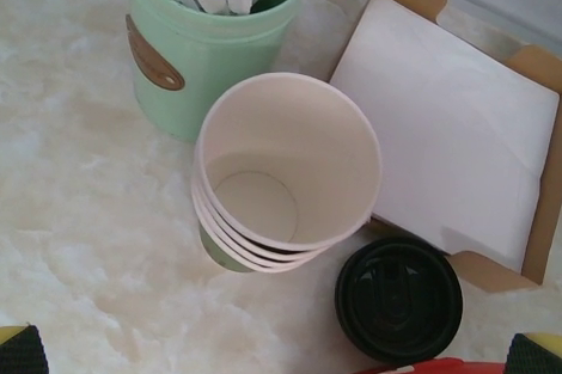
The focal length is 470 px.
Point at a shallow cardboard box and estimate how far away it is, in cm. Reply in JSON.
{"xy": [531, 61], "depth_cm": 42.8}
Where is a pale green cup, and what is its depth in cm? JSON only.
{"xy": [203, 53], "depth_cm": 26.3}
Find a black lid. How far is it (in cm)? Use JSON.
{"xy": [397, 288], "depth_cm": 35.1}
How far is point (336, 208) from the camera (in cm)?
25.8
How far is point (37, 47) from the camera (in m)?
0.375
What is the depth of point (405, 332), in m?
0.340
